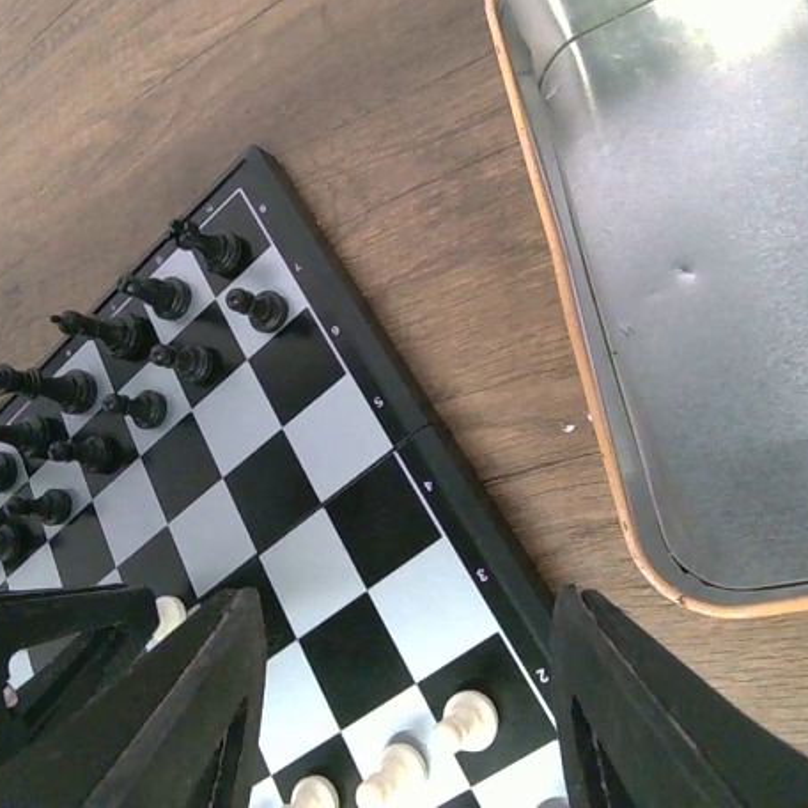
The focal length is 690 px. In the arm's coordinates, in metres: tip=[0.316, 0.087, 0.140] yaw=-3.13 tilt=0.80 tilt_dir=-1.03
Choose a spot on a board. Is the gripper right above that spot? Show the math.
Board: pixel (302, 479)
Spot straight below the gripper: (604, 583)
Error right in the picture ≈ -0.097 m
Error up in the picture ≈ 0.033 m
Picture right, in the arm's axes = (cos(yaw), sin(yaw)) = (cos(-3.13), sin(-3.13)) = (-1.000, -0.012)
Picture up, in the arm's axes = (-sin(yaw), cos(yaw)) = (0.012, -1.000)
Move = error right · picture right + error up · picture up = -0.097 · (-1.000, -0.012) + 0.033 · (0.012, -1.000) = (0.097, -0.032) m
Goal = tip + move = (0.316, 0.087) + (0.097, -0.032) = (0.413, 0.055) m
Distance to move = √(0.097² + (-0.032)²) = 0.102 m
Lined up (within 0.02 m)? 0.102 ≥ 0.02, so no
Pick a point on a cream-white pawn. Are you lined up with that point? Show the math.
Cream-white pawn: pixel (466, 729)
Spot straight below the gripper: (604, 583)
Error right in the picture ≈ -0.033 m
Error up in the picture ≈ -0.039 m
Picture right, in the arm's axes = (cos(yaw), sin(yaw)) = (cos(-3.13), sin(-3.13)) = (-1.000, -0.012)
Picture up, in the arm's axes = (-sin(yaw), cos(yaw)) = (0.012, -1.000)
Move = error right · picture right + error up · picture up = -0.033 · (-1.000, -0.012) + (-0.039) · (0.012, -1.000) = (0.033, 0.039) m
Goal = tip + move = (0.316, 0.087) + (0.033, 0.039) = (0.349, 0.126) m
Distance to move = √(0.033² + 0.039²) = 0.051 m
Lined up (within 0.02 m)? 0.051 ≥ 0.02, so no
